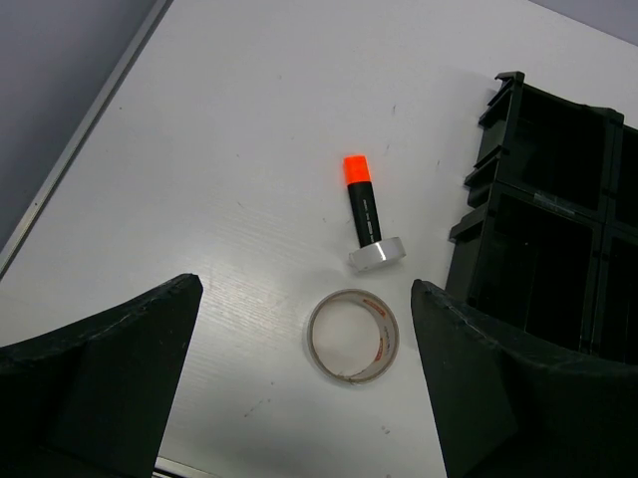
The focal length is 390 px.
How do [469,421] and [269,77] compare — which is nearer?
[469,421]

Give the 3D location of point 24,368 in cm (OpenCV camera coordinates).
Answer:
(-4.8, 2.1, 6.3)

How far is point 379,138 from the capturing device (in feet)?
1.510

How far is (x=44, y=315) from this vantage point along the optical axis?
359 millimetres

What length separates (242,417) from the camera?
1.183 feet

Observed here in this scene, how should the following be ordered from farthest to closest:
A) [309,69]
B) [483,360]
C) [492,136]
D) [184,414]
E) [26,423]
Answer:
1. [309,69]
2. [492,136]
3. [184,414]
4. [483,360]
5. [26,423]

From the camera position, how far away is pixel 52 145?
42.8cm

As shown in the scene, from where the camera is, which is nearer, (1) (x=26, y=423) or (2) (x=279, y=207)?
(1) (x=26, y=423)

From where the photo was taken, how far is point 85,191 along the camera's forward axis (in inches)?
15.49

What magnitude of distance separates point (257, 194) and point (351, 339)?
18.0 centimetres

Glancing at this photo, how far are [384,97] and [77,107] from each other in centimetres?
36.0

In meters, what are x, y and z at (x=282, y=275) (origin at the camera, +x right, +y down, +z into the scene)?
(-0.037, 0.033, 0.401)

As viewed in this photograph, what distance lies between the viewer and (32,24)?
1.194 feet

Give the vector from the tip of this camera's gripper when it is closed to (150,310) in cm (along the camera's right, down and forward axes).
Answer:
(-4.1, 0.2, -4.0)

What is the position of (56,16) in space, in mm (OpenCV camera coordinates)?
(-262, -226, 386)

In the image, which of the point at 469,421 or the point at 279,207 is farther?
the point at 279,207

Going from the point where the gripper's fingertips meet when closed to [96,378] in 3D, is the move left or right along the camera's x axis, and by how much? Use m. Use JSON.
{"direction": "left", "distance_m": 0.042}

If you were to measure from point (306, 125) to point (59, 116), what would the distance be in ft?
0.897

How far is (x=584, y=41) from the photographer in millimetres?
557

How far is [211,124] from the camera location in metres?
0.433

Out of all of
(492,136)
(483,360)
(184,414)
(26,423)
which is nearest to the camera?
(26,423)

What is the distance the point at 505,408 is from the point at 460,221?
15.60 inches

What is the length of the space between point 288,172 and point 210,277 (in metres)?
0.140

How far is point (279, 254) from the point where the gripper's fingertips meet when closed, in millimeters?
259

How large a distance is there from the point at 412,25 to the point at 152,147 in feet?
1.209

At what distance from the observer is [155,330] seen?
0.112 meters

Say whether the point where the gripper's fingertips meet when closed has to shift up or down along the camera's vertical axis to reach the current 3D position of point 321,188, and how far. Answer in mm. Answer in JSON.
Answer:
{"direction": "up", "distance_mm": 76}
